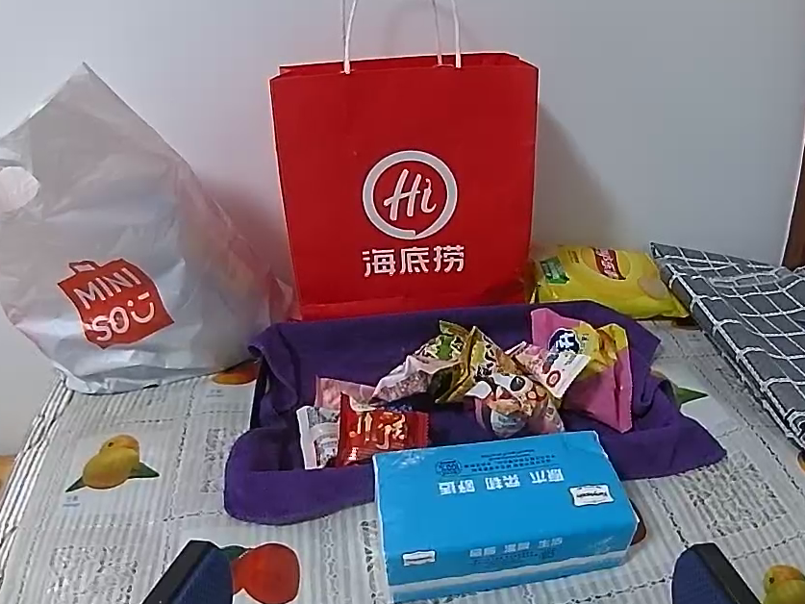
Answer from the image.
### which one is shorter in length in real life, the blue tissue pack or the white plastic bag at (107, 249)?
The blue tissue pack.

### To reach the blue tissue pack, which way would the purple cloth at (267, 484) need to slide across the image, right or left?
Right.

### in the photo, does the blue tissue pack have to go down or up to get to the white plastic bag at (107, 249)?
Up.

